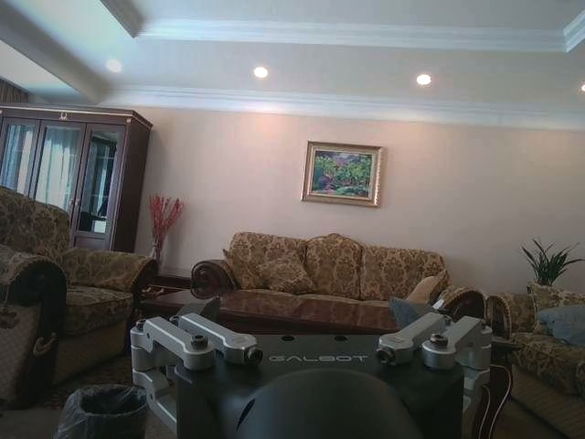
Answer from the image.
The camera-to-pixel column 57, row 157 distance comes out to 376 centimetres.
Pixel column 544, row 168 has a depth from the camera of 357 centimetres.
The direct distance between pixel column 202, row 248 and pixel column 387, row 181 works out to 210 centimetres.
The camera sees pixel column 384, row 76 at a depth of 334 centimetres.
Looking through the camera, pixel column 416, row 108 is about 375 centimetres away.
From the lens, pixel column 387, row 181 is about 373 centimetres away.
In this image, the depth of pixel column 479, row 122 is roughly 368 centimetres.
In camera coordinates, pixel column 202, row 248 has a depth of 387 centimetres.
